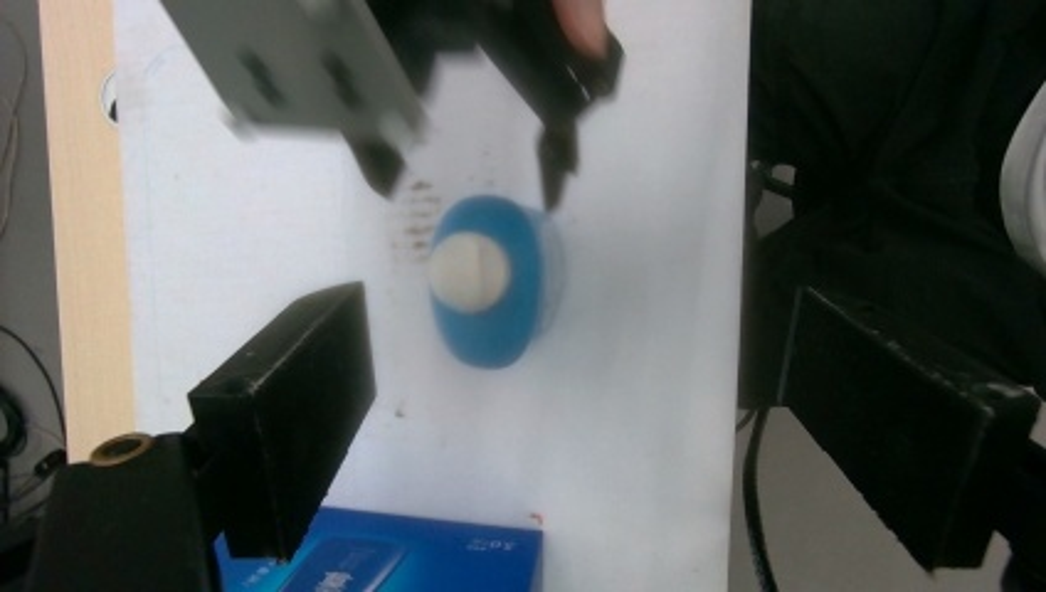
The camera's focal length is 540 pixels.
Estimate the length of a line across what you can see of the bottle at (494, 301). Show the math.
True span: about 7.9 cm
Edge pixels: (494, 198), (494, 366)
Span in pixels = 366 - 198 = 168 px
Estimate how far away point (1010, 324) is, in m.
0.416
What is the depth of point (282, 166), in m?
0.428
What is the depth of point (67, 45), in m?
0.471
